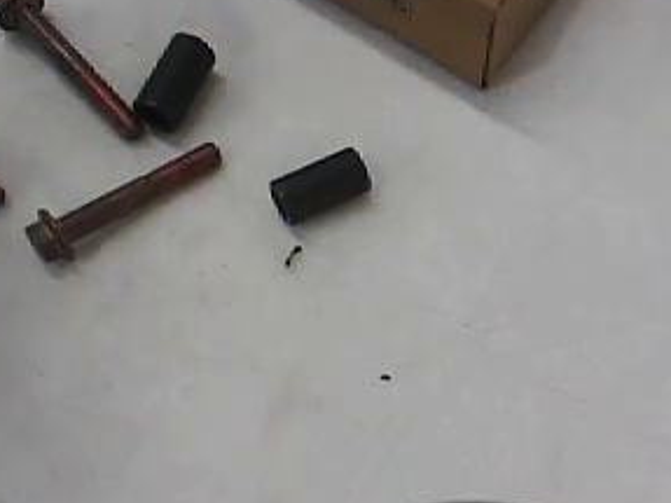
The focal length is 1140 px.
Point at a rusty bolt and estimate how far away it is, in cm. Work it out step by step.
Position in the image: (52, 237)
Opposite edges: (33, 245), (217, 169)
Apparent size = √((217 − 33)² + (245 − 169)²) = 199 px
Physical size ≈ 6.9 cm
Depth = focal length × physical size / apparent size = 1140 × 6.9 / 199 = 39.5 cm
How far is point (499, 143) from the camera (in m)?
0.432
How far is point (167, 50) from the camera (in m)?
0.419
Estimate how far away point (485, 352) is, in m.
0.408
